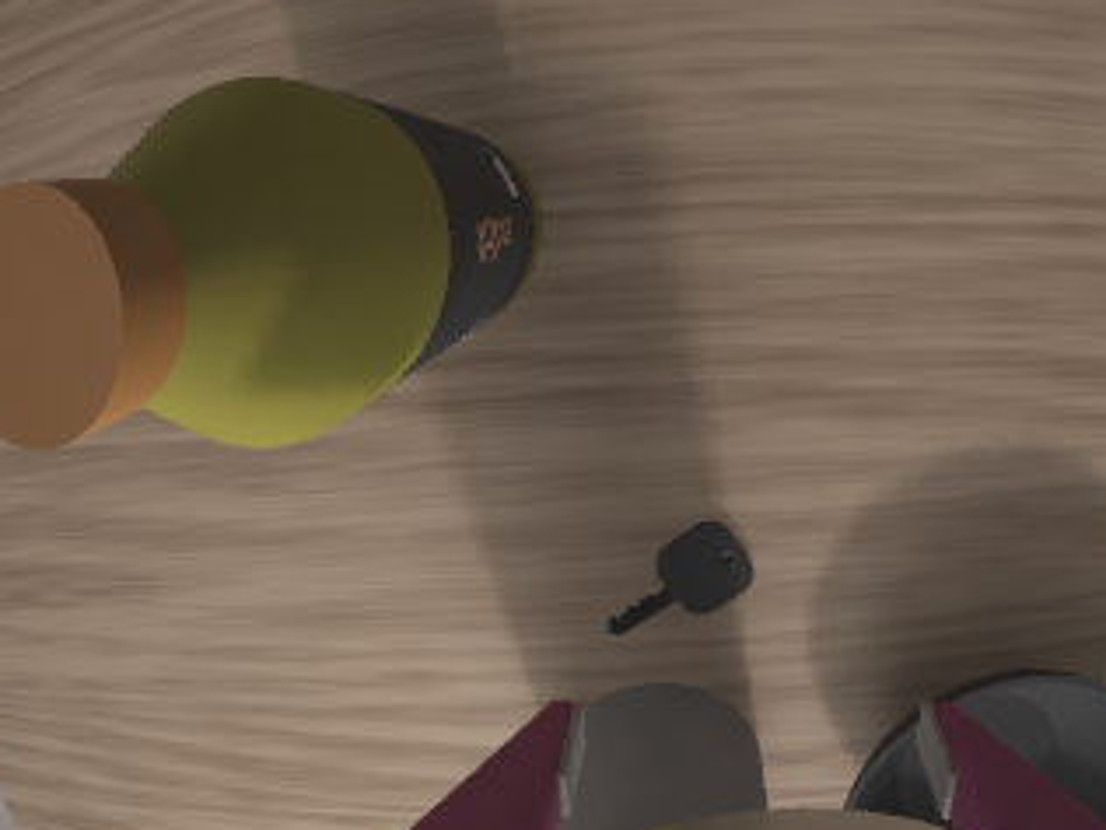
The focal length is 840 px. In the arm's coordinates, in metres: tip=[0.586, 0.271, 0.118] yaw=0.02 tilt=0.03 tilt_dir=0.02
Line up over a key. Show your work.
Key: at (694, 576)
Spot straight below the gripper: (718, 486)
Offset right in the image ~ -0.008 m
Offset up in the image ~ -0.029 m
Image right, in the arm's axes = (cos(yaw), sin(yaw)) = (cos(0.02), sin(0.02)) = (1.000, 0.020)
Image up, in the arm's axes = (-sin(yaw), cos(yaw)) = (-0.020, 1.000)
Move = offset right * image right + offset up * image up = -0.008 * (1.000, 0.020) + (-0.029) * (-0.020, 1.000) = (-0.007, -0.029) m
Target = tip + move = (0.586, 0.271) + (-0.007, -0.029) = (0.579, 0.242) m
Distance to move = sqrt((-0.007)**2 + (-0.029)**2) = 0.030 m
Lined up before the move (within 0.02 m)? 0.030 >= 0.02, so no
